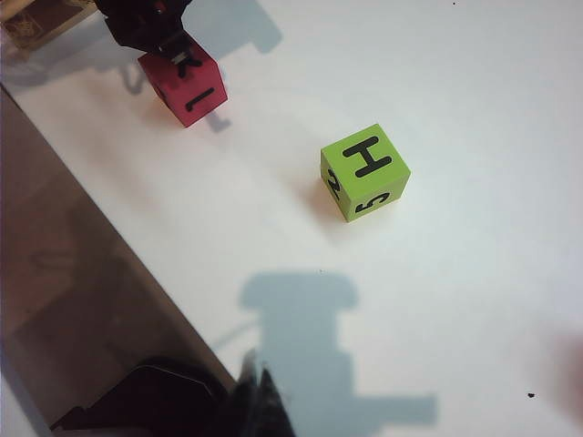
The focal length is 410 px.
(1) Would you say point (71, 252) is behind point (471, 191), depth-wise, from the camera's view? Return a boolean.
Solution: true
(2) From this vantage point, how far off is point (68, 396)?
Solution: around 103 centimetres
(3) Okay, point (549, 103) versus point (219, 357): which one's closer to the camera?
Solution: point (219, 357)
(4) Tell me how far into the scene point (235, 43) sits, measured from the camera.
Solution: around 43 centimetres
